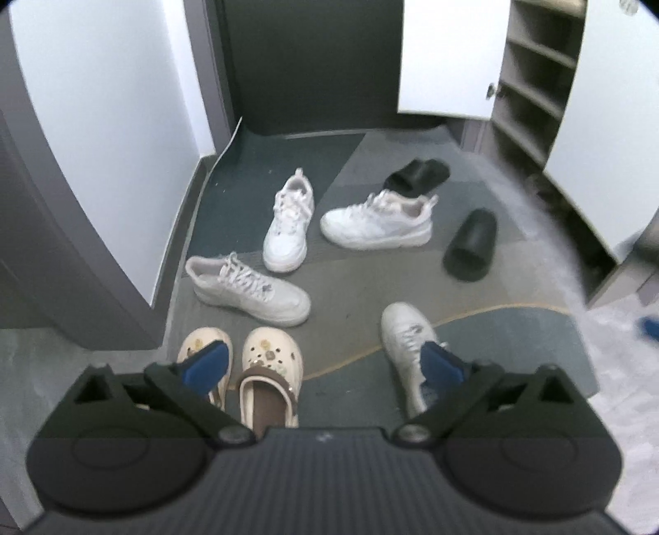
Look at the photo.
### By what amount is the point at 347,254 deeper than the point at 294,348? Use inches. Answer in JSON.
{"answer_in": 7.8}

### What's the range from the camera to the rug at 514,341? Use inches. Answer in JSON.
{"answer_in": 22.9}

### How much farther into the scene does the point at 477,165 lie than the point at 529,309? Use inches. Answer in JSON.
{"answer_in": 15.8}

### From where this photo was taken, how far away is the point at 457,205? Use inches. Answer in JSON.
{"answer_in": 34.2}

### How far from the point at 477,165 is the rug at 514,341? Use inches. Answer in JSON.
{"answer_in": 29.4}

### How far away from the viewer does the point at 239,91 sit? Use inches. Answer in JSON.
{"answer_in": 39.2}

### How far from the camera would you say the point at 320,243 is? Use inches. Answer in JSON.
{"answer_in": 30.7}

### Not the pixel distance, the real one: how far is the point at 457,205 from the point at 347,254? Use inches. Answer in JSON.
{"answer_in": 16.1}

